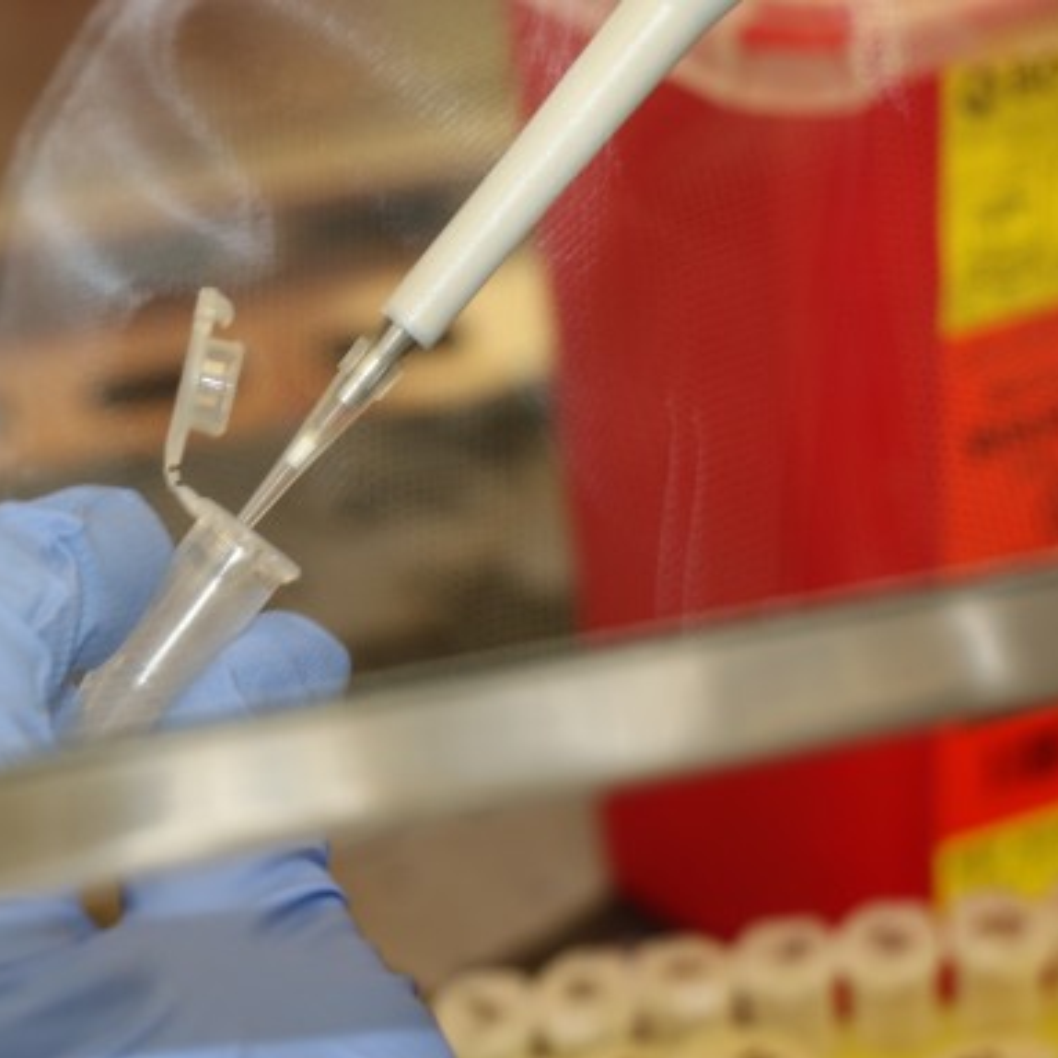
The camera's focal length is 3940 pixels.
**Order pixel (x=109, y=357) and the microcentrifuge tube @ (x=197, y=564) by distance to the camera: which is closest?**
microcentrifuge tube @ (x=197, y=564)

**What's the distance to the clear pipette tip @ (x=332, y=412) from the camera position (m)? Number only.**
0.344

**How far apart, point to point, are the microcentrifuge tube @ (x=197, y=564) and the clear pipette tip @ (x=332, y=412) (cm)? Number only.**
1.9

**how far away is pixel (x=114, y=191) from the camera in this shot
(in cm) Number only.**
42.5

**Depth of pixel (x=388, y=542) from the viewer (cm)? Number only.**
43.9

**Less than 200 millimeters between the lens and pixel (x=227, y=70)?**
nope

